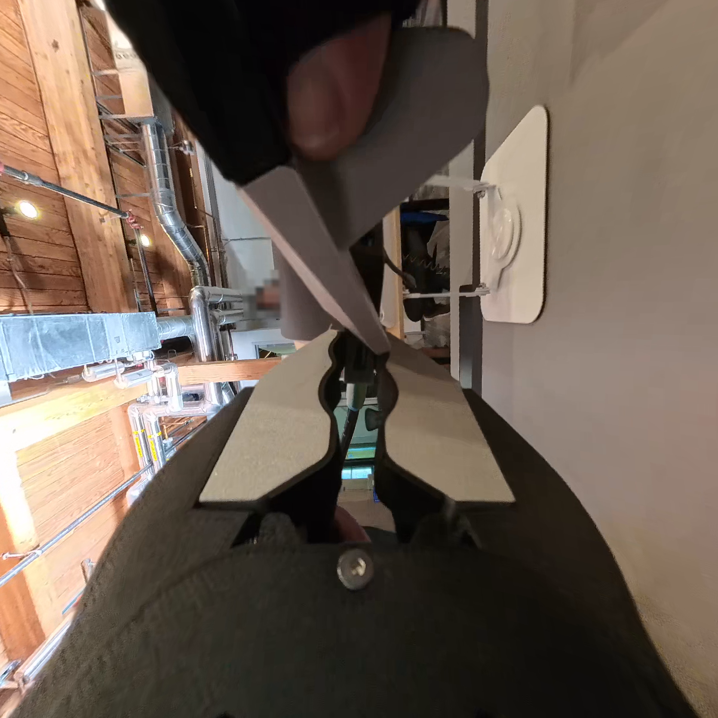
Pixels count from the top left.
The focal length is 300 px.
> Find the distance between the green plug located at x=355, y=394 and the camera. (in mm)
Roughly 155 millimeters.
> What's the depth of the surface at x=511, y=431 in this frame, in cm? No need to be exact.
That's 8 centimeters.
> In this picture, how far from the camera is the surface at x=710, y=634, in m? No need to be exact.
Roughly 0.18 meters from the viewpoint.
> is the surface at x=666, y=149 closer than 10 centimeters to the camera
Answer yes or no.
no
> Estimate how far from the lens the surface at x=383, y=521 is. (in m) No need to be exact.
3.68 meters from the camera.
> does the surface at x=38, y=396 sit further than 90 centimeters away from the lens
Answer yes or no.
yes
